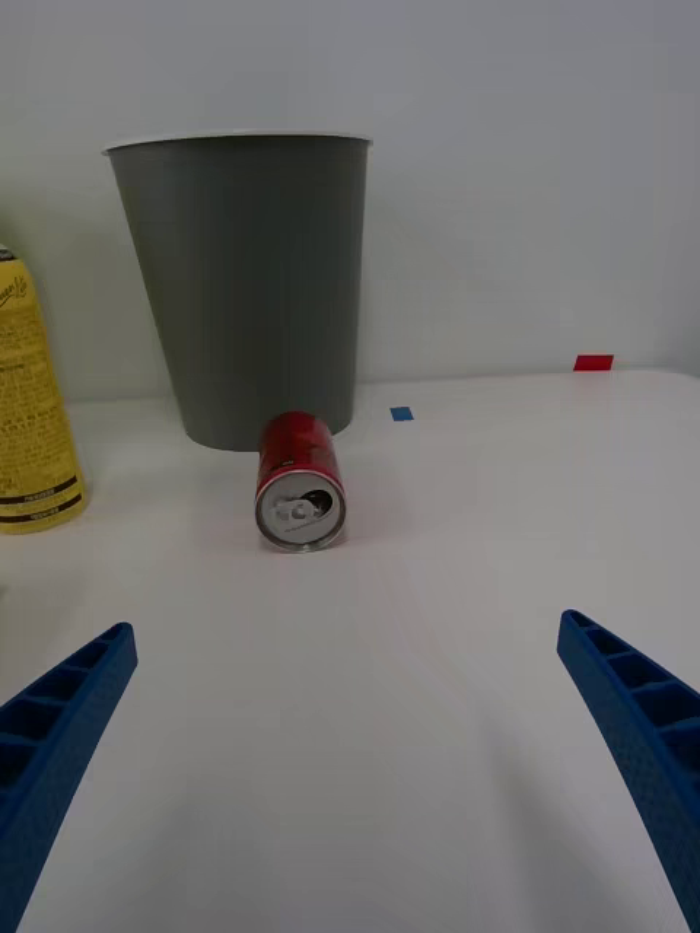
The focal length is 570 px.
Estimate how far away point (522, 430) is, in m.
0.497
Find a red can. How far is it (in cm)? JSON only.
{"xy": [302, 481], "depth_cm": 32.0}
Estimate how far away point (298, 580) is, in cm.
31.1
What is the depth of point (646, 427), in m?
0.495
